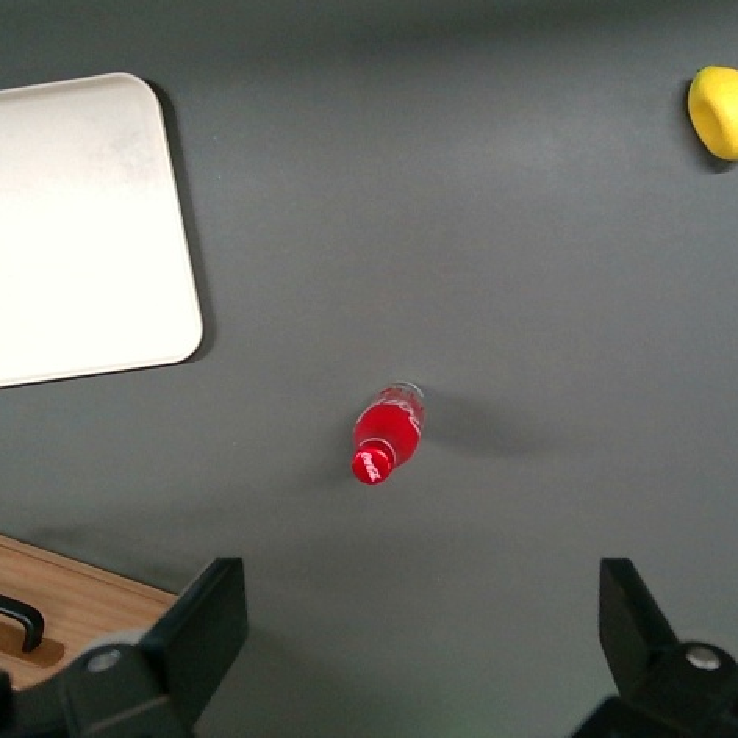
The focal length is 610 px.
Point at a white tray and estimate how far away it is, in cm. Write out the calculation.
Position in the image: (57, 238)
Opposite edges: (36, 86), (77, 375)
Apparent span = √((77 - 36)² + (375 - 86)²) = 292 px
True span ≈ 27.3 cm
Distance = focal length · true span / apparent span = 610 · 27.3 / 292 = 57.0 cm
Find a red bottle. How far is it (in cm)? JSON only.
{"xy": [383, 438], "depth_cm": 43.2}
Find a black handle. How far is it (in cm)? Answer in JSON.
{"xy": [5, 604], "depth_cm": 49.7}
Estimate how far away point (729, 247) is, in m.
0.578
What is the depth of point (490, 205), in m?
0.571
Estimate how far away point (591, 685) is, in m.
0.645
